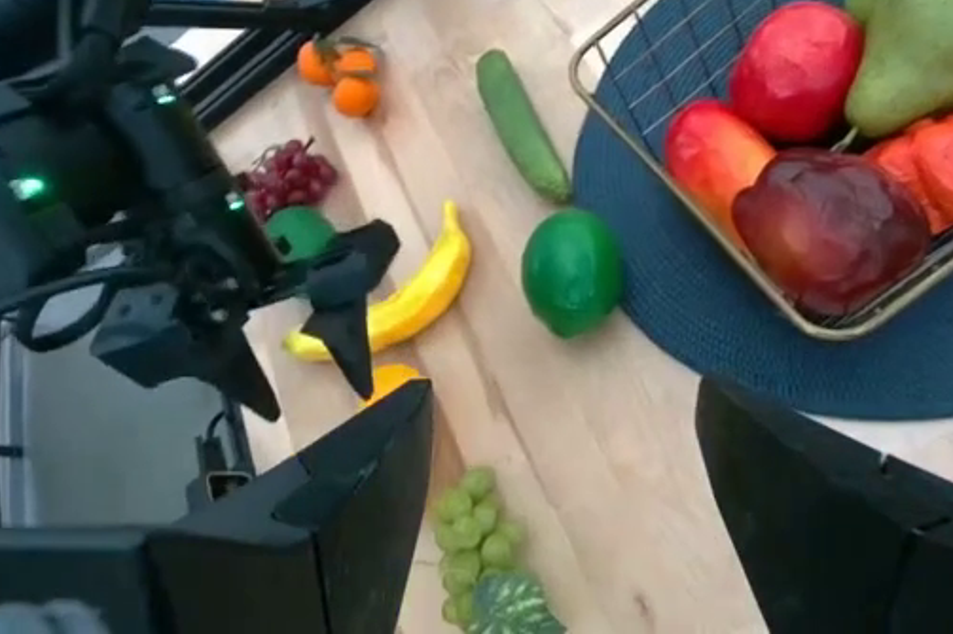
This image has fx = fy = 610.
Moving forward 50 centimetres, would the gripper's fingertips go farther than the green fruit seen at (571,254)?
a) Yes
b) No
a) Yes
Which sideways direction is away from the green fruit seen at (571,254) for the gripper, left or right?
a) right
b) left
b) left
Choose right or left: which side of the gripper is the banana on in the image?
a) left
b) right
a) left
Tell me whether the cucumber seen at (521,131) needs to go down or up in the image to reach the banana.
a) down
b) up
a) down
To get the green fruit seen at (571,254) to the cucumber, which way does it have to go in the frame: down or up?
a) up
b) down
a) up
